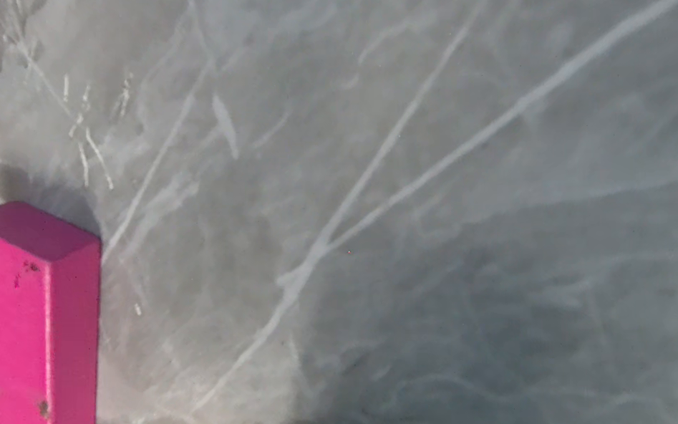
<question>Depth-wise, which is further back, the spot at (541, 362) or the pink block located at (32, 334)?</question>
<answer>pink block located at (32, 334)</answer>
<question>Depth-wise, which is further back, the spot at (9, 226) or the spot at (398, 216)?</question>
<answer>spot at (9, 226)</answer>
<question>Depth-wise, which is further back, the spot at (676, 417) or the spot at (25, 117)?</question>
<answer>spot at (25, 117)</answer>
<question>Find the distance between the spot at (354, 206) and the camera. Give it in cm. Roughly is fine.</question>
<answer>9</answer>
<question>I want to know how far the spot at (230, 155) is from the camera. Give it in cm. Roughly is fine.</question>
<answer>9</answer>
